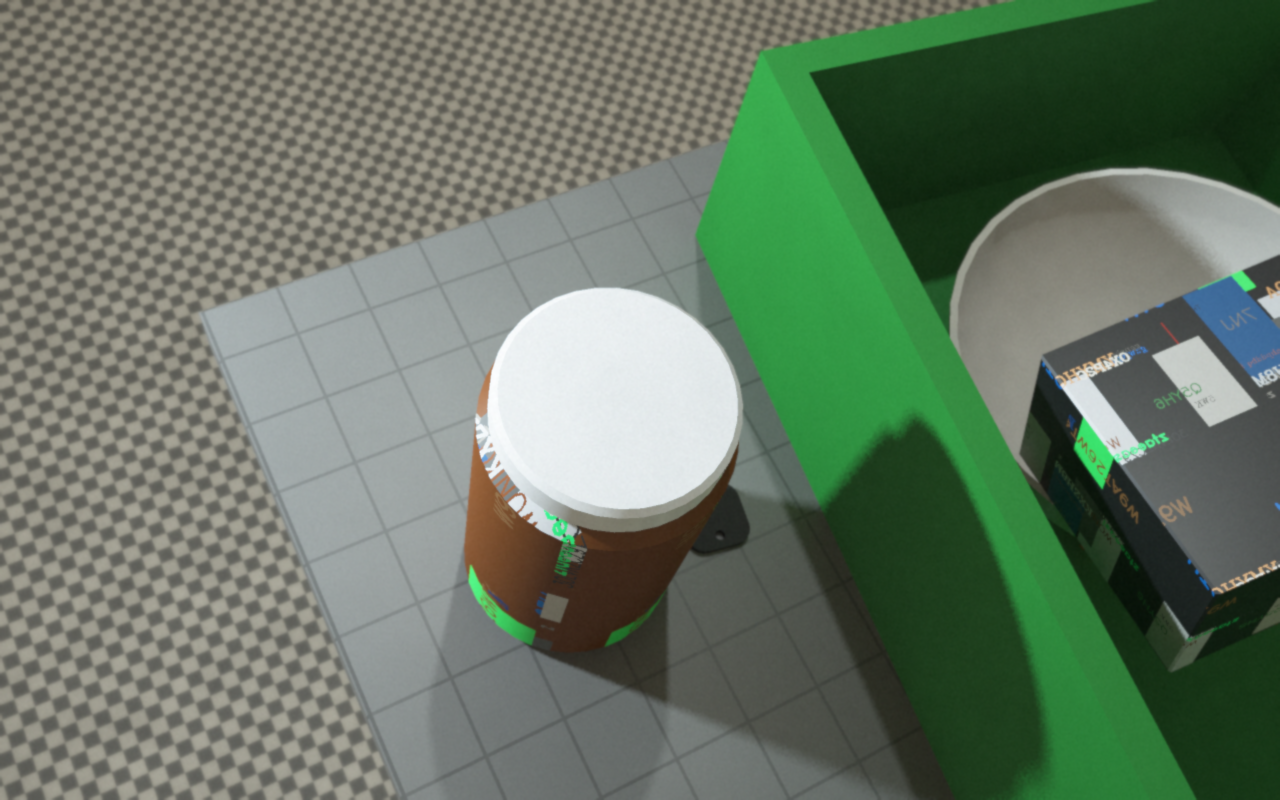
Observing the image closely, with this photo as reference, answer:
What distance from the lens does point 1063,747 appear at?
374mm

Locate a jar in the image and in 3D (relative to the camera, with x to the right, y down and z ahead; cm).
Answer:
(596, 465), at (-1.2, 1.8, 33.4)

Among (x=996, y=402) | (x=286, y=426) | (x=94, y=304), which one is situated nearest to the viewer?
(x=286, y=426)

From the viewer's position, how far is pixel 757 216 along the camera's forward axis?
0.48 meters

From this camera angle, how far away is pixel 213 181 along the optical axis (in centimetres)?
154.2

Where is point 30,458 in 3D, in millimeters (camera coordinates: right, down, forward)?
(-678, 65, 1349)

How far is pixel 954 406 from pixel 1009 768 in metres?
0.13

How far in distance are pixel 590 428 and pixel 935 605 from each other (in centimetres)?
16.1

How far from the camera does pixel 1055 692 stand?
37.0 cm

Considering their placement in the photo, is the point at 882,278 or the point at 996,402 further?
the point at 996,402

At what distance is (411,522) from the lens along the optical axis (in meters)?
0.47

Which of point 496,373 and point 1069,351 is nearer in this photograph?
point 496,373

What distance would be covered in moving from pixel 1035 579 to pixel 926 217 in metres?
0.25

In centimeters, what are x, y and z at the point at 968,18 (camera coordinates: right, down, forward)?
(12.5, -14.6, 46.3)

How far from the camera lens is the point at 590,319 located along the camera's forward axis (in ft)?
1.16

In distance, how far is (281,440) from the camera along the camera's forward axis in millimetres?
472

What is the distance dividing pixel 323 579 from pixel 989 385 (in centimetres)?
28.1

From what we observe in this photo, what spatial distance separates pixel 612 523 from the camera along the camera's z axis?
1.097ft
